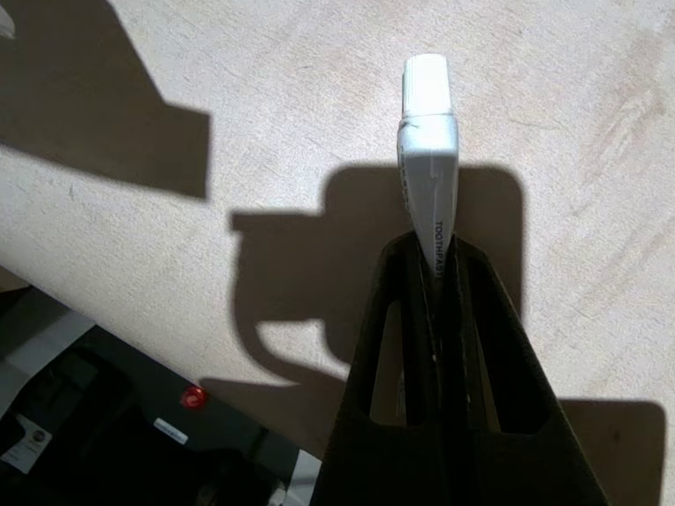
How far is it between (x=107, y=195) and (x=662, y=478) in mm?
143

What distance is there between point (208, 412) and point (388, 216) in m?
0.601

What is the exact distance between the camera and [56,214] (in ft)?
0.439

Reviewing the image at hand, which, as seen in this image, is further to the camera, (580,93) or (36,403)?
(36,403)

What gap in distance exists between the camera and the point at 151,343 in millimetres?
137

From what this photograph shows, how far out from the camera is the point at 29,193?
134 mm

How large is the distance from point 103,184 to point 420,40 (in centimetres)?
7.7

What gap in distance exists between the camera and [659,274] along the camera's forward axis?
0.404 ft

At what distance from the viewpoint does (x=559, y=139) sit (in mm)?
123

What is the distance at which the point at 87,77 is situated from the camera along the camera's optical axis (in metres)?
0.131

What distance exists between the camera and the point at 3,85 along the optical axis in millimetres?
133

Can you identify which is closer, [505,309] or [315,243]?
[505,309]

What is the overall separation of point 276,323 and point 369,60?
6.2 centimetres

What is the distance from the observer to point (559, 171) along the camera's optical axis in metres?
0.124

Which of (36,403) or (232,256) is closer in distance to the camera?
(232,256)

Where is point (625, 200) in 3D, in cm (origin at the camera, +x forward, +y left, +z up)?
(12.3, -6.4, 1.2)

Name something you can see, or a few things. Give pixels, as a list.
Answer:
- toothpaste [426, 145]

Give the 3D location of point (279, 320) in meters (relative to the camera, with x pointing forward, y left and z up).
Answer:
(0.131, 0.013, -0.015)
